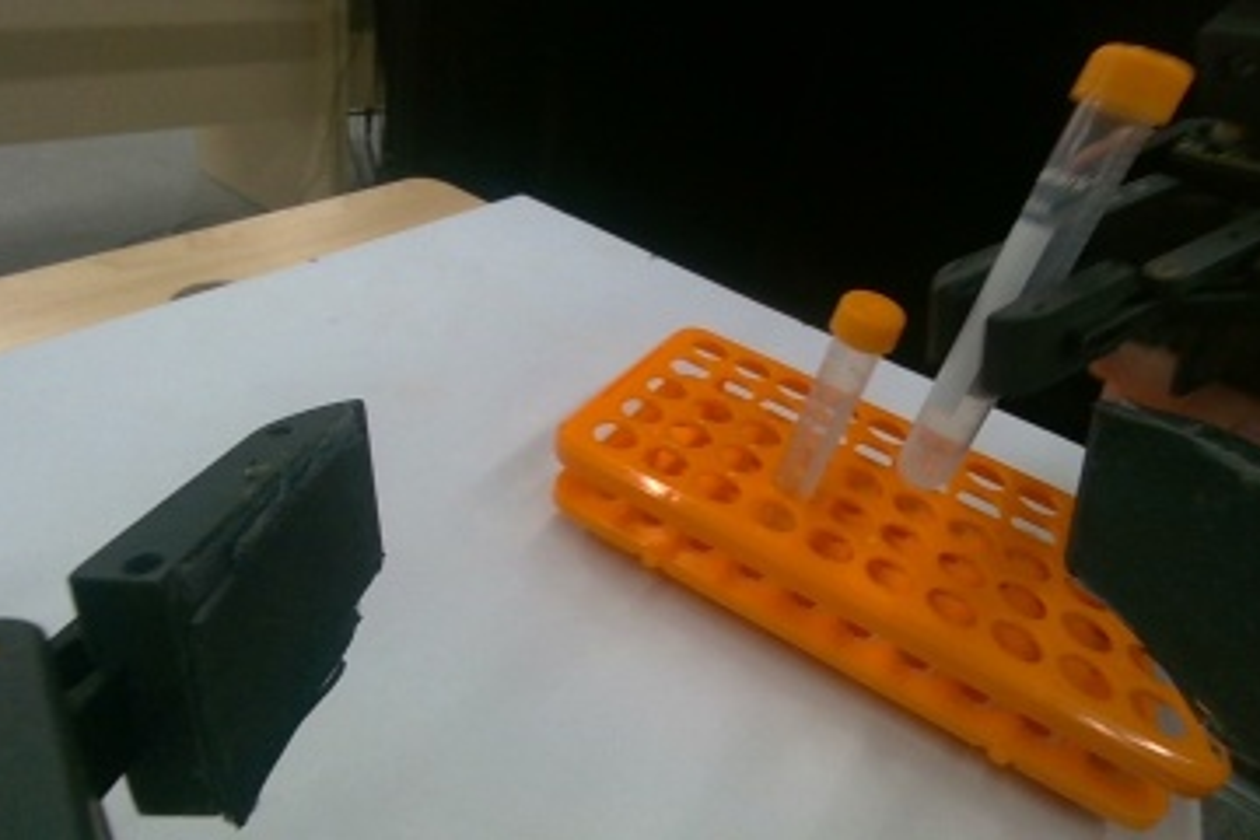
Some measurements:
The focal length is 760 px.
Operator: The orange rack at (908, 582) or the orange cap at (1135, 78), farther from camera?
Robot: The orange rack
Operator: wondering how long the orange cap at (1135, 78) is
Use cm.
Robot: 2.1 cm
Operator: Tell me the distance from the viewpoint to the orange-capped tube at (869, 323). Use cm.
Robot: 23.7 cm
